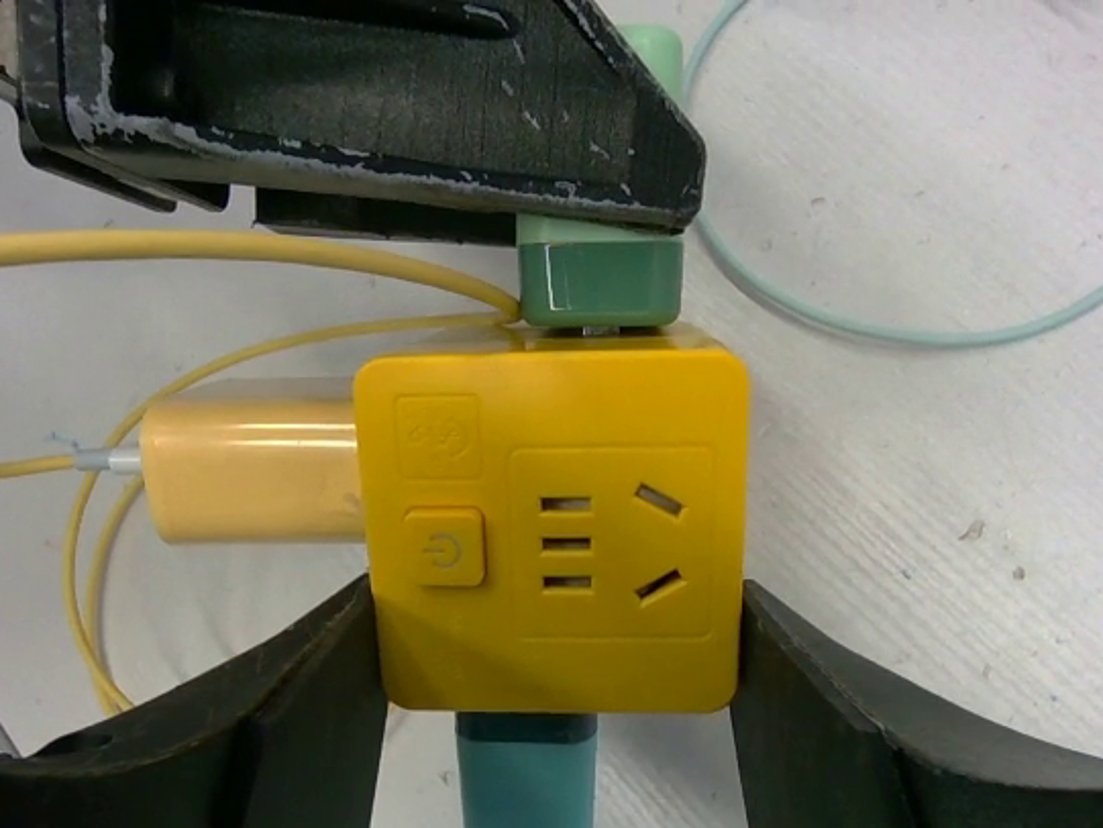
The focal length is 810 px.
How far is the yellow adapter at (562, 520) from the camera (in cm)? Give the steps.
Real span ≈ 5.6 cm
Endpoints: (365, 524), (742, 518)
Apparent span = √((742 - 365)² + (524 - 518)²) = 377 px
Distance = focal length · real span / apparent span = 810 · 5.6 / 377 = 12.0 cm
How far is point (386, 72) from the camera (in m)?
0.11
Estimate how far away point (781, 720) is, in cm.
10.8
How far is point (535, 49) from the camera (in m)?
0.11
